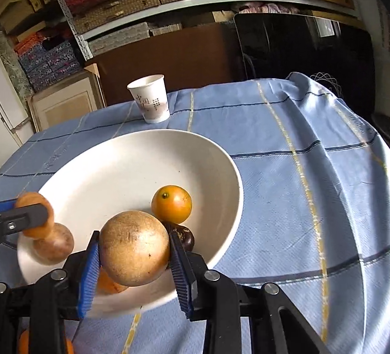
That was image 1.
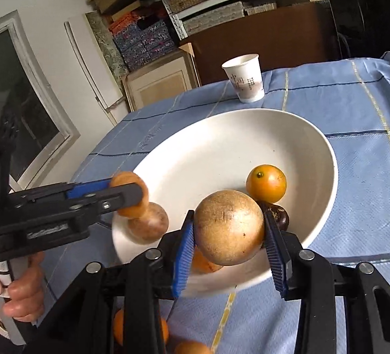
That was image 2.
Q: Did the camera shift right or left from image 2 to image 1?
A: Right
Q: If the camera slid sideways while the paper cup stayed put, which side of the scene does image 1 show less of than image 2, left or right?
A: Left
